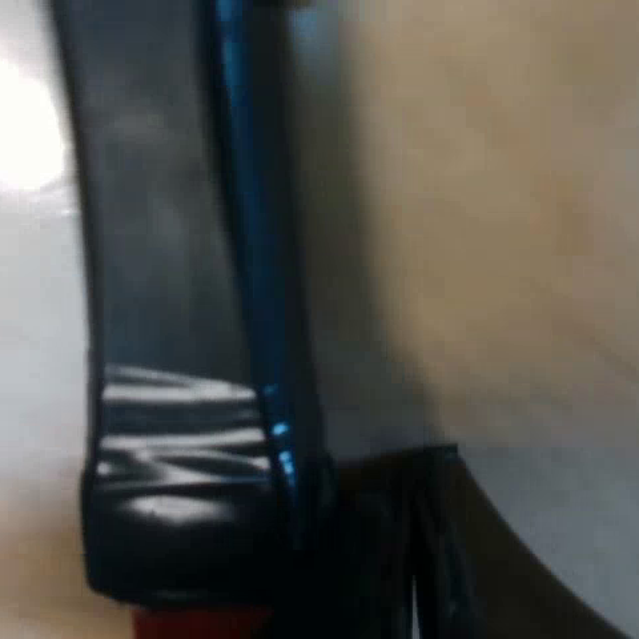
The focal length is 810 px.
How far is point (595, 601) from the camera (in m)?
0.127
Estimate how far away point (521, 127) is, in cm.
10.3
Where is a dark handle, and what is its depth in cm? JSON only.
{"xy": [181, 333], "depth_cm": 9.0}
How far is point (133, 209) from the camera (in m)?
0.088
